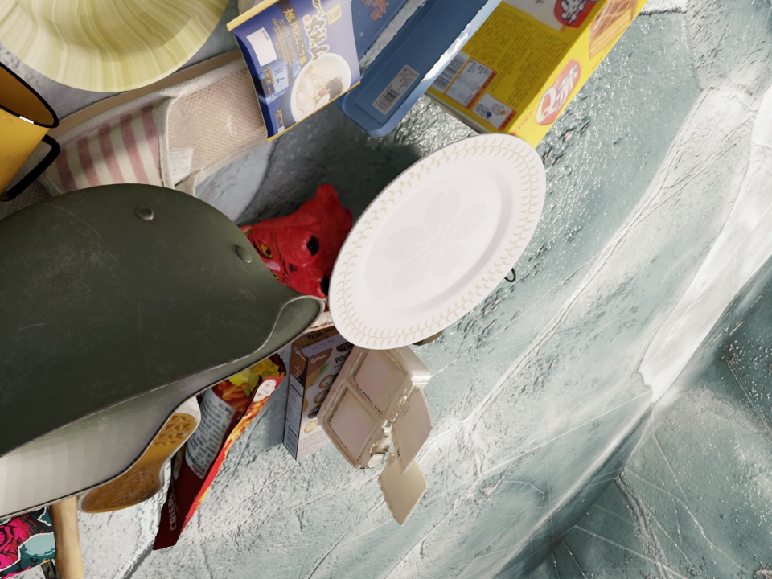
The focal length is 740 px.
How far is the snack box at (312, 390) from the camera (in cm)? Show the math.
Edges: (330, 327), (296, 460)
Physical span ≈ 16.7 cm
Apparent span = √((330 - 296)² + (460 - 327)²) = 137 px
Distance = focal length · physical span / apparent span = 740 · 16.7 / 137 = 90.2 cm
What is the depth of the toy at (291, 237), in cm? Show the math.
Edges: (270, 218), (324, 297)
Physical span ≈ 8.9 cm
Apparent span = √((324 - 270)² + (297 - 218)²) = 96 px
Distance = focal length · physical span / apparent span = 740 · 8.9 / 96 = 68.6 cm
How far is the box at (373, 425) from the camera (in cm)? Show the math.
Edges: (401, 347), (401, 524)
Physical span ≈ 19.0 cm
Apparent span = 524 - 347 = 177 px
Distance = focal length · physical span / apparent span = 740 · 19.0 / 177 = 79.4 cm
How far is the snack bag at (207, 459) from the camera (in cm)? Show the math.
Edges: (278, 356), (152, 548)
Physical span ≈ 22.4 cm
Apparent span = √((278 - 152)² + (548 - 356)²) = 230 px
Distance = focal length · physical span / apparent span = 740 · 22.4 / 230 = 72.1 cm
